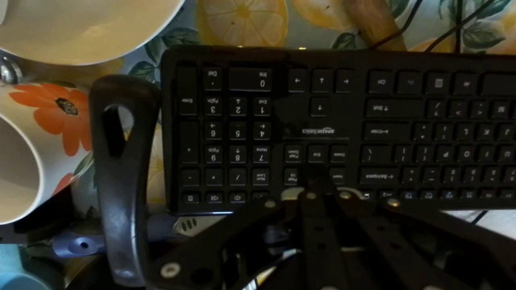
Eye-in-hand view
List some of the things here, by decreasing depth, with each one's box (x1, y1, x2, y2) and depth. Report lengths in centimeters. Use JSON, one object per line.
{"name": "wooden handle", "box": [15, 57, 124, 89], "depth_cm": 25.4}
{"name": "wooden handle", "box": [341, 0, 407, 51], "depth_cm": 24.2}
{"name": "black keyboard", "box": [161, 46, 516, 215], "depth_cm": 23.5}
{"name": "cream bowl", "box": [0, 0, 185, 65], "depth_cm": 23.3}
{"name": "white floral mug", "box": [0, 82, 93, 225], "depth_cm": 18.0}
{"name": "black pan handle", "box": [89, 75, 162, 287], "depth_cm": 16.2}

